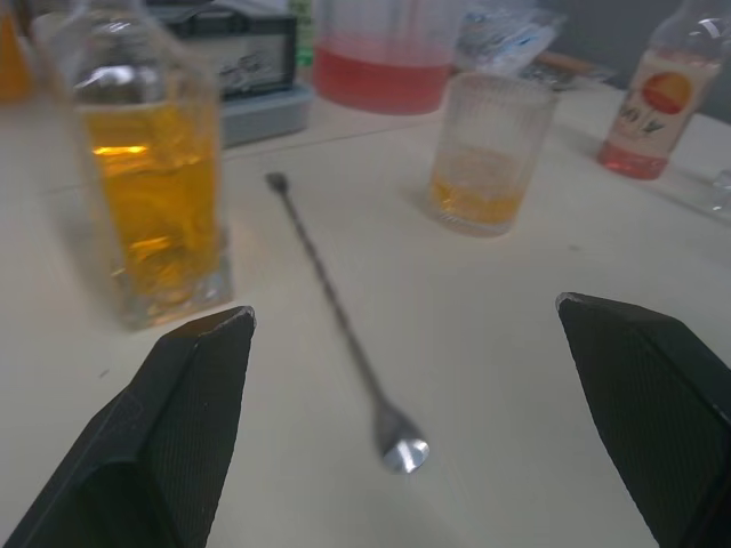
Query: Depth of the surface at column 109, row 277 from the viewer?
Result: The camera is 231 mm from the surface at column 109, row 277.
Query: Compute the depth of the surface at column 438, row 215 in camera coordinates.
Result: I'd estimate 325 mm.
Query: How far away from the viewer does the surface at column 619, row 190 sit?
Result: 410 mm or so.
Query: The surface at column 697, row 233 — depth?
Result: Around 363 mm.
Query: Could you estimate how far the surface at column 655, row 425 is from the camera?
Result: About 69 mm.
